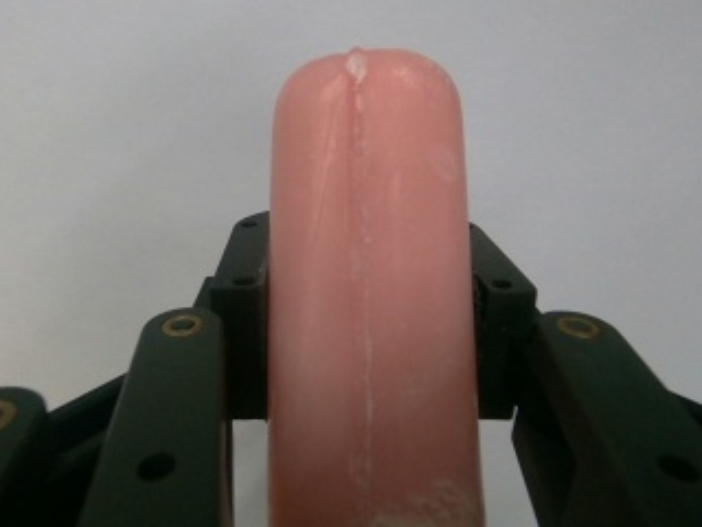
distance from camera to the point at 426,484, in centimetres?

7.0 centimetres

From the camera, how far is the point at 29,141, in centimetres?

17.2 centimetres

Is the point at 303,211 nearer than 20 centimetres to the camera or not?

Yes

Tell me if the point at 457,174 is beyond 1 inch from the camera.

Yes

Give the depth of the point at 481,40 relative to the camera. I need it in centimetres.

20.4 centimetres

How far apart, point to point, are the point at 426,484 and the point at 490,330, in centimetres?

2.7 centimetres

